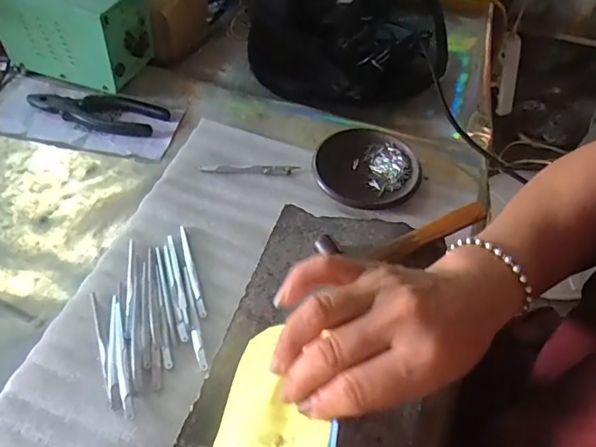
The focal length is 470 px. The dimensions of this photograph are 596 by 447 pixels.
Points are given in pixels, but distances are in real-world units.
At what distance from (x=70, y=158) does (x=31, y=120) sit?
84mm

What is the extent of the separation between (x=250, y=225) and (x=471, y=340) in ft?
0.919

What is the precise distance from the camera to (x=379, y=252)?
0.380m

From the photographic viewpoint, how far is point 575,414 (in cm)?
25.1

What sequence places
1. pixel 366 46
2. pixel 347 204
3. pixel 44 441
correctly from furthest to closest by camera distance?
1. pixel 366 46
2. pixel 347 204
3. pixel 44 441

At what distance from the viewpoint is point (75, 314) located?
41.7 cm

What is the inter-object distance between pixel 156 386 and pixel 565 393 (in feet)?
0.963

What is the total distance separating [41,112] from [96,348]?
32.2cm

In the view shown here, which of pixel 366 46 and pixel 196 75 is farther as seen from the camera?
pixel 196 75

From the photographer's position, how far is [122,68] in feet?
1.893

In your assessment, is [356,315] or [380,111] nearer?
[356,315]

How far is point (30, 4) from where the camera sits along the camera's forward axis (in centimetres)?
55.0

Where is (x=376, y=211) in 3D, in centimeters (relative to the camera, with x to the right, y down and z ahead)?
(7.9, -1.2, 47.9)

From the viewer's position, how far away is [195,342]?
0.404 metres

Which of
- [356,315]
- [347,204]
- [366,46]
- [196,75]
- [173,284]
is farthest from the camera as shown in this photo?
[196,75]

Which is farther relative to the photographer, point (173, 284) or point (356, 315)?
point (173, 284)

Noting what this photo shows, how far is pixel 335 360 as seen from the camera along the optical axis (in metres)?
0.228

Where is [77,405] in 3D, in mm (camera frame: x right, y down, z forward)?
(-172, 143, 372)

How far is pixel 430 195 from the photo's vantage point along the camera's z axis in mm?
494

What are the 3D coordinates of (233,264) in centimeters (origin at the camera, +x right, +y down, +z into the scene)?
(-6.1, 4.0, 45.7)

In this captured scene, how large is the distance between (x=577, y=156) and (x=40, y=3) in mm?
567

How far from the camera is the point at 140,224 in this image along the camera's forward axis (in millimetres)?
480

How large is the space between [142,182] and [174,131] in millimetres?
82
